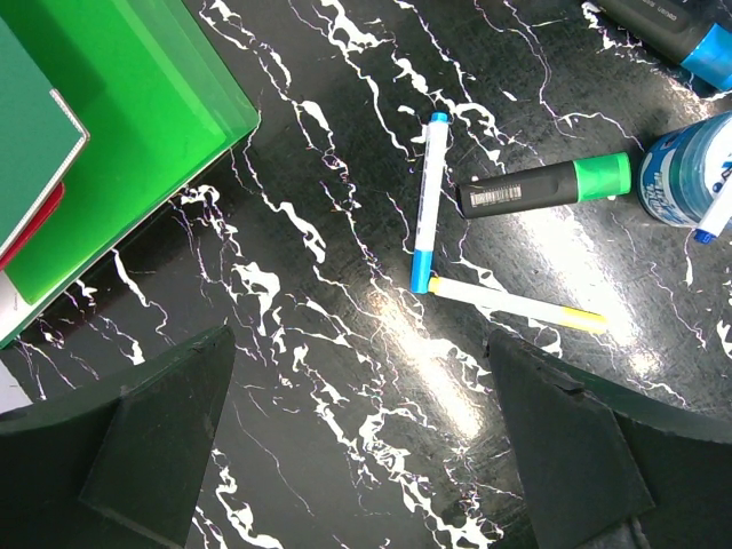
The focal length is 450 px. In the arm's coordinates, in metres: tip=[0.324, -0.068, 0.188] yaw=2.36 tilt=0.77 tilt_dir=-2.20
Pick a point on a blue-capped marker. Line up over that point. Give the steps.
Blue-capped marker: pixel (438, 126)
Going straight down, the gripper lands at: (400, 278)
Gap right in the image ≈ 0.024 m
Gap up in the image ≈ 0.105 m
Image right, in the arm's axes = (cos(yaw), sin(yaw)) = (cos(2.36), sin(2.36)) = (-0.710, 0.704)
Image up, in the arm's axes = (-sin(yaw), cos(yaw)) = (-0.704, -0.710)
Move = gap right × image right + gap up × image up = 0.024 × (-0.710, 0.704) + 0.105 × (-0.704, -0.710) = (-0.091, -0.058) m
New position = tip + move = (0.324, -0.068) + (-0.091, -0.058) = (0.233, -0.126) m
Distance to move = √((-0.091)² + (-0.058)²) = 0.108 m
Already lined up (within 0.02 m)? 0.108 ≥ 0.02, so no
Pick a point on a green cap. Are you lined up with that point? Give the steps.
Green cap: pixel (603, 176)
Going straight down, the gripper lands at: (400, 278)
Gap right in the image ≈ 0.129 m
Gap up in the image ≈ 0.072 m
Image right, in the arm's axes = (cos(yaw), sin(yaw)) = (cos(2.36), sin(2.36)) = (-0.710, 0.704)
Image up, in the arm's axes = (-sin(yaw), cos(yaw)) = (-0.704, -0.710)
Move = gap right × image right + gap up × image up = 0.129 × (-0.710, 0.704) + 0.072 × (-0.704, -0.710) = (-0.142, 0.040) m
New position = tip + move = (0.324, -0.068) + (-0.142, 0.040) = (0.182, -0.028) m
Distance to move = √((-0.142)² + 0.040²) = 0.148 m
Lined up (within 0.02 m)? 0.148 ≥ 0.02, so no
